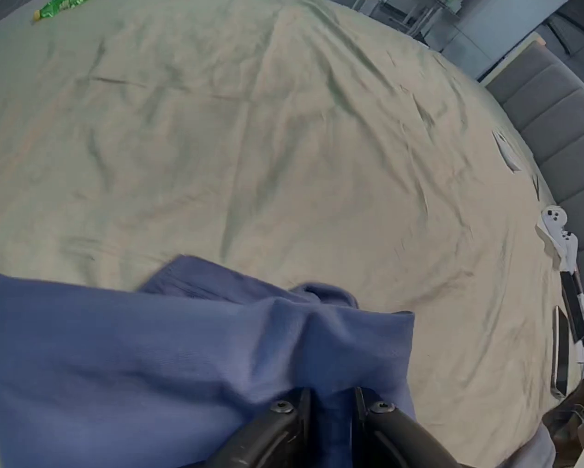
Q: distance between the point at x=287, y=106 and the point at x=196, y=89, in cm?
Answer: 9
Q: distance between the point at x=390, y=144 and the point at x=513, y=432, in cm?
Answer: 37
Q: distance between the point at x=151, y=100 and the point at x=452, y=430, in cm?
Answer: 40
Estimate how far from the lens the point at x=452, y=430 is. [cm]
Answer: 15
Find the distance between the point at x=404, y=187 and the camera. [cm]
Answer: 26
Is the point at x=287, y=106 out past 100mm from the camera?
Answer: yes
